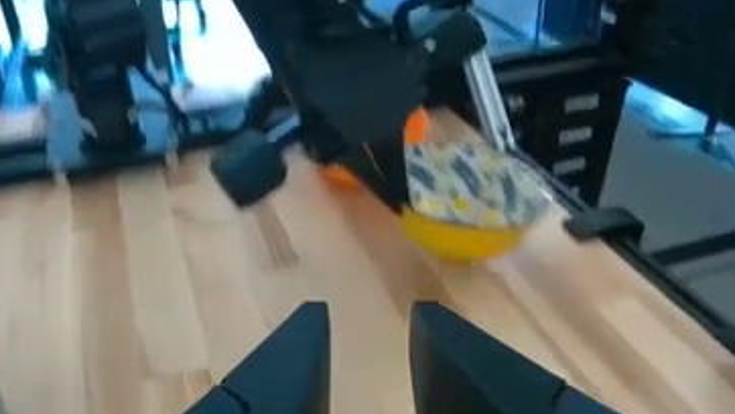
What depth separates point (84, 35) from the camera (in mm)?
549

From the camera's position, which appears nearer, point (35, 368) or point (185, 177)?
point (35, 368)

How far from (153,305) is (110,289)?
0.04 metres

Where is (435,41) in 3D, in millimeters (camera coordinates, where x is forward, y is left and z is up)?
(409, -41, 101)

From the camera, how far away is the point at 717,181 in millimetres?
2231

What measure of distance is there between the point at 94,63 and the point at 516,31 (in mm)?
2965

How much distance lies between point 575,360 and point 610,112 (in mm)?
470

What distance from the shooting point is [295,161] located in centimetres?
64.5

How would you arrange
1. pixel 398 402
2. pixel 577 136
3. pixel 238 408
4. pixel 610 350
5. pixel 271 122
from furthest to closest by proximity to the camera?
1. pixel 577 136
2. pixel 271 122
3. pixel 610 350
4. pixel 398 402
5. pixel 238 408

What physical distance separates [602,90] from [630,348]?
43.9 centimetres

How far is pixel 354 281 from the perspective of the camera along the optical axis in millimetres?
490

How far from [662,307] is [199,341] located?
31.9 centimetres

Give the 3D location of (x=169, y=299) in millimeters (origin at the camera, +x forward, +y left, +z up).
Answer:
(473, 146, -68)

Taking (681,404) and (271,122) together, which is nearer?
(681,404)

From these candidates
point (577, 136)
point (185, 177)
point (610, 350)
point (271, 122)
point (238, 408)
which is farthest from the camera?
point (577, 136)

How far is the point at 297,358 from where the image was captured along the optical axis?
0.269 feet

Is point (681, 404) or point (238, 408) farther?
point (681, 404)

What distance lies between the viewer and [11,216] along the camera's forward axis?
0.57 meters

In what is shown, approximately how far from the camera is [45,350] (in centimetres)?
42.9

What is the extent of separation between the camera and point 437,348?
89 mm

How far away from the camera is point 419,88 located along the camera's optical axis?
1.202 ft

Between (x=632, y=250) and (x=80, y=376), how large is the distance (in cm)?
41.2

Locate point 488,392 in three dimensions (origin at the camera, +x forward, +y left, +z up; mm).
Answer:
(74, -13, -21)
